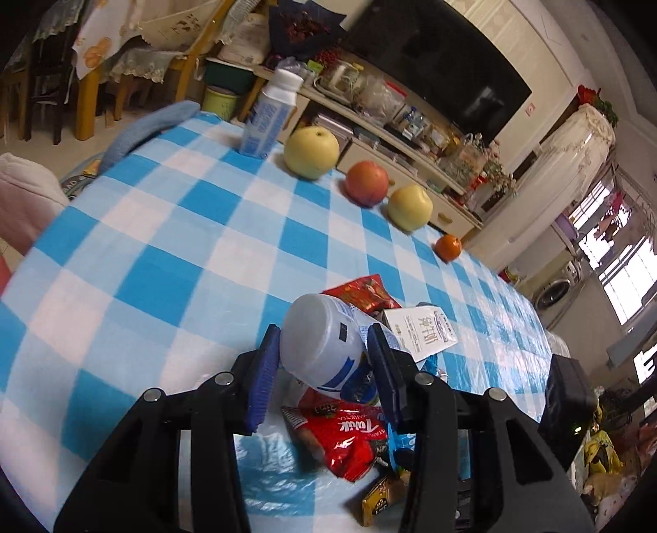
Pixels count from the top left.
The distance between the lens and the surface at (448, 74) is 1085 mm.
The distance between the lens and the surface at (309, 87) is 1047 mm.
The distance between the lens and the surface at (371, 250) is 333 mm.
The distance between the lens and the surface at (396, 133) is 1266 mm.
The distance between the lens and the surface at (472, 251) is 1720 mm.
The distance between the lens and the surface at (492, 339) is 371 mm.
